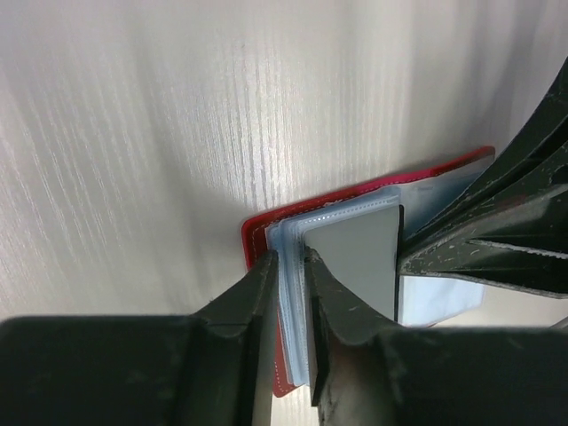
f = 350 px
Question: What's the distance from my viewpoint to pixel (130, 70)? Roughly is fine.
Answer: Pixel (130, 70) sits about 4 inches away.

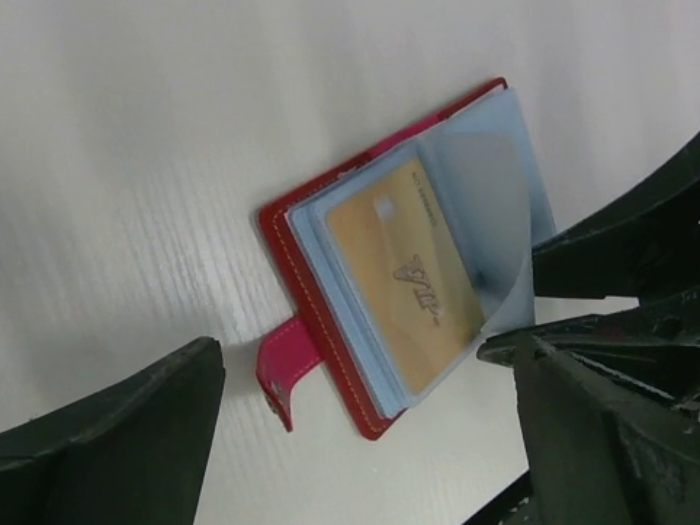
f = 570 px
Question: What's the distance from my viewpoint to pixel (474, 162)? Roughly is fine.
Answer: Pixel (474, 162) sits about 10 inches away.

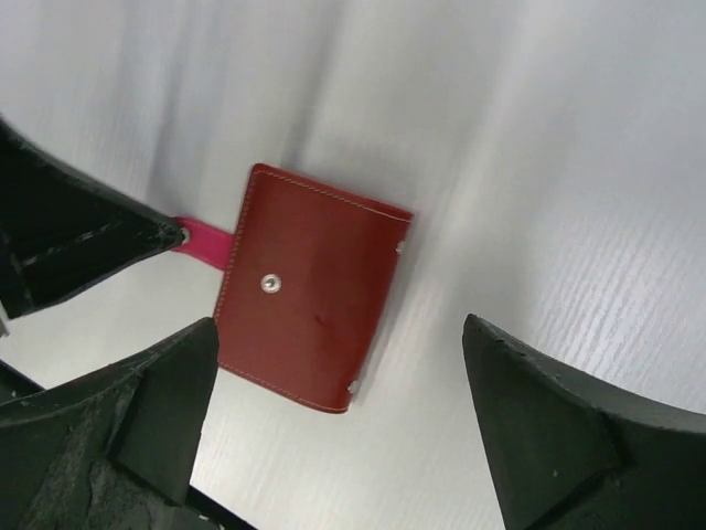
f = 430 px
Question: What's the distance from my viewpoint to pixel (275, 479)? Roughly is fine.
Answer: Pixel (275, 479) sits about 10 inches away.

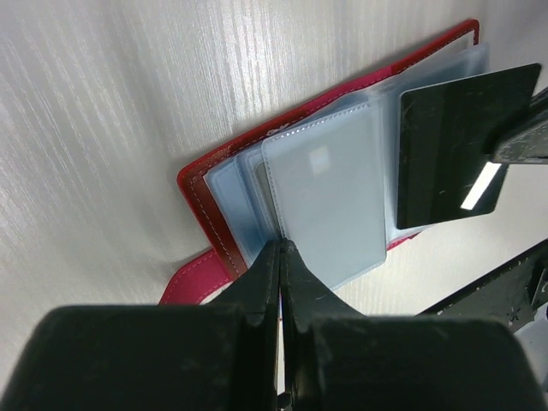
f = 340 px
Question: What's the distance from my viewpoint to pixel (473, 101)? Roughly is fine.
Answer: Pixel (473, 101) sits about 6 inches away.

